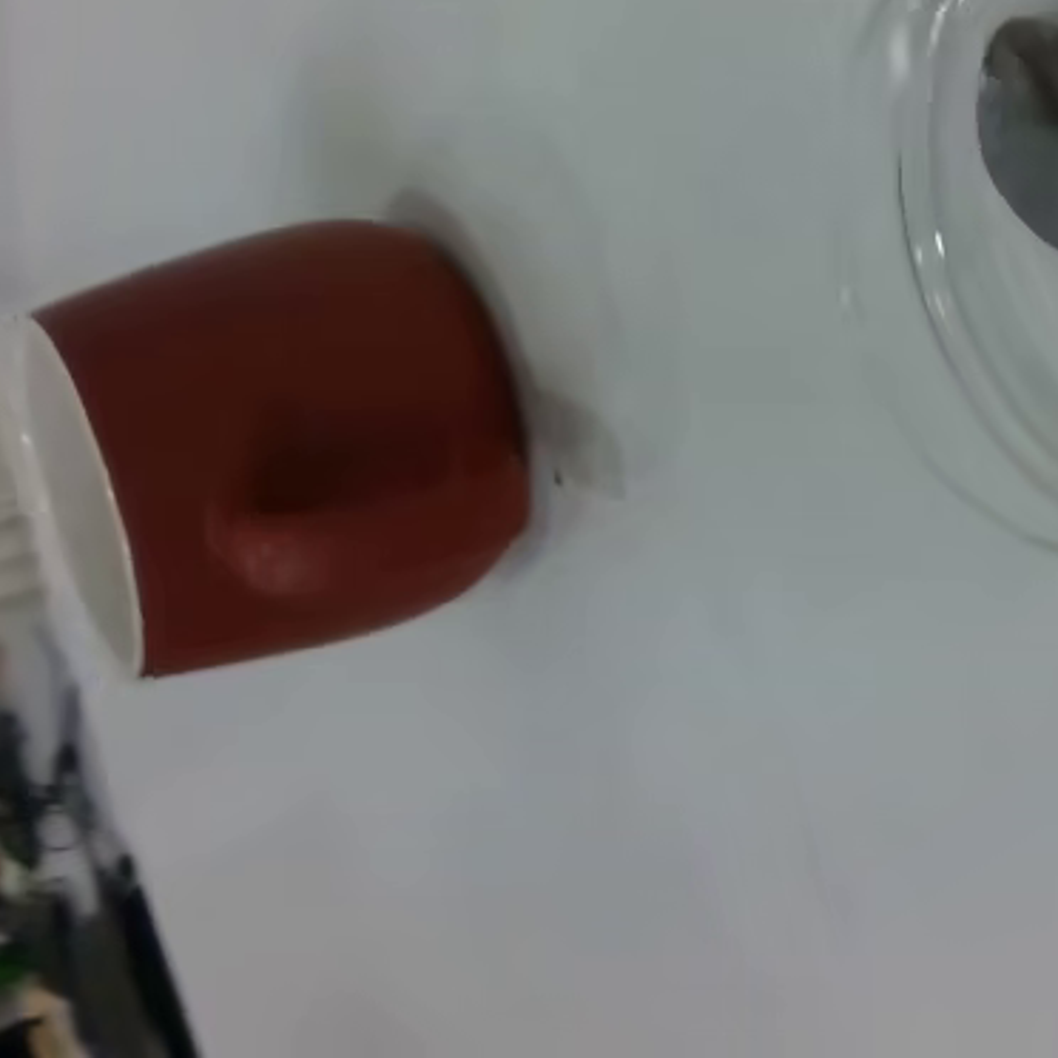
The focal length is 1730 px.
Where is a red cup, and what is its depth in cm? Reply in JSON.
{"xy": [297, 425], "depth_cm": 34.4}
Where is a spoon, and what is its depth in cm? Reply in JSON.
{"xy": [1030, 132], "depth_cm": 20.9}
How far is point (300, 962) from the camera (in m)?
0.685
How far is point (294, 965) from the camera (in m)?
0.696
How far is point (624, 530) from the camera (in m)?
0.353
